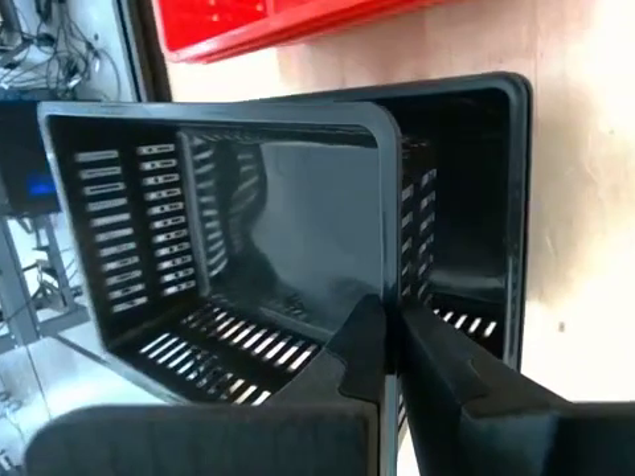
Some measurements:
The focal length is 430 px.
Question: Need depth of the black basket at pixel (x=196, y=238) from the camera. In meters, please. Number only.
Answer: 0.222

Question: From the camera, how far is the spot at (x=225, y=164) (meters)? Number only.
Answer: 0.204

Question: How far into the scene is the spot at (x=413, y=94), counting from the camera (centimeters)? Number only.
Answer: 13.2

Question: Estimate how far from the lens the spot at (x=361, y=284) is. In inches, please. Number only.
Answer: 6.8

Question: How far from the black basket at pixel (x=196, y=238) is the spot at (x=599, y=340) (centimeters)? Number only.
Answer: 19.0

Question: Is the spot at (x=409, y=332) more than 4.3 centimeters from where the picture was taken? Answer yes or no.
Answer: Yes.

